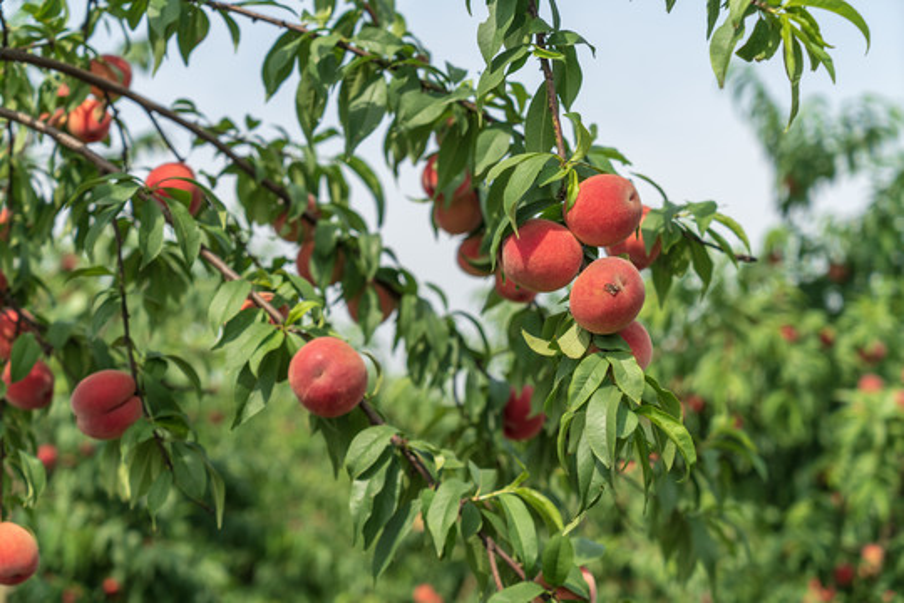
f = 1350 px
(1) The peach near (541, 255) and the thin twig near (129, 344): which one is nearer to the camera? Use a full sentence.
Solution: In the comparison between the peach near (541, 255) and the thin twig near (129, 344), the closer to the camera is the peach.
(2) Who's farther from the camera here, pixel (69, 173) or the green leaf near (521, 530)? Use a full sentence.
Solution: Of pixel (69, 173) and the green leaf near (521, 530), the one sitting further away is pixel (69, 173).
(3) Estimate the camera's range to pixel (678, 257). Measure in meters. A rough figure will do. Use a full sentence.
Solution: In this image, the depth of pixel (678, 257) is roughly 1.3 metres.
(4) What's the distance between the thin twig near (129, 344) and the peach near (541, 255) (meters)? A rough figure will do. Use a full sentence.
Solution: Going straight from the thin twig near (129, 344) to the peach near (541, 255) covers 0.5 metres.
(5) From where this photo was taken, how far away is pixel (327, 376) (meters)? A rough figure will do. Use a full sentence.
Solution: Pixel (327, 376) lies at roughly 1.2 metres from the camera.
